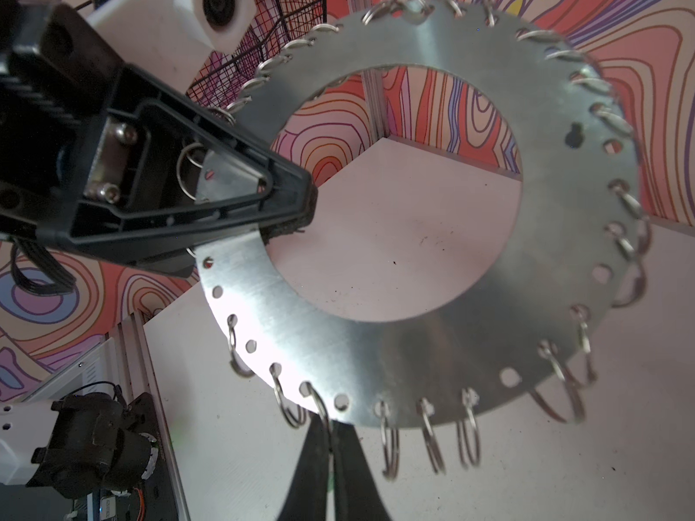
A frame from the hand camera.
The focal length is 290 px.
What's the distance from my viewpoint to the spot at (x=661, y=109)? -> The depth of the spot at (x=661, y=109) is 16.1 inches.
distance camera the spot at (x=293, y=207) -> The camera depth at the spot at (x=293, y=207) is 4.0 inches.
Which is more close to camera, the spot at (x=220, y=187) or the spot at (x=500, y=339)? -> Depth-wise, of the spot at (x=220, y=187) and the spot at (x=500, y=339), the nearer is the spot at (x=500, y=339).
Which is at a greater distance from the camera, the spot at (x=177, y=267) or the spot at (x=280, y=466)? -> Of the two, the spot at (x=177, y=267) and the spot at (x=280, y=466), the farther is the spot at (x=280, y=466).
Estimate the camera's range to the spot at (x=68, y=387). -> The picture puts the spot at (x=68, y=387) at a depth of 20.1 inches.
